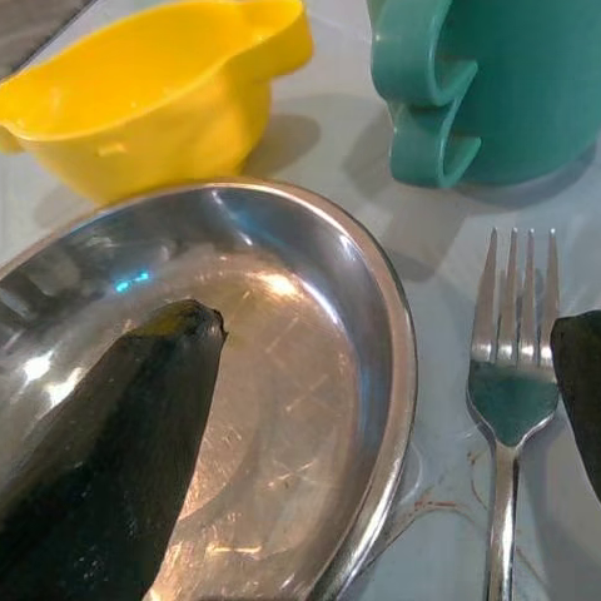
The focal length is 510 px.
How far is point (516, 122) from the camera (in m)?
0.138
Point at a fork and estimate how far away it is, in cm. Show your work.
Pixel: (513, 393)
Opposite edges: (478, 415), (552, 415)
Size in the image = 552 - 478 = 74 px
True size: about 1.7 cm
Depth = focal length * true size / size in the image = 510 * 1.7 / 74 = 11.7 cm
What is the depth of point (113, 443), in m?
0.061
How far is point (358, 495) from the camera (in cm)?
11.8
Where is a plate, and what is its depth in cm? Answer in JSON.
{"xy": [293, 485], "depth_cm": 13.0}
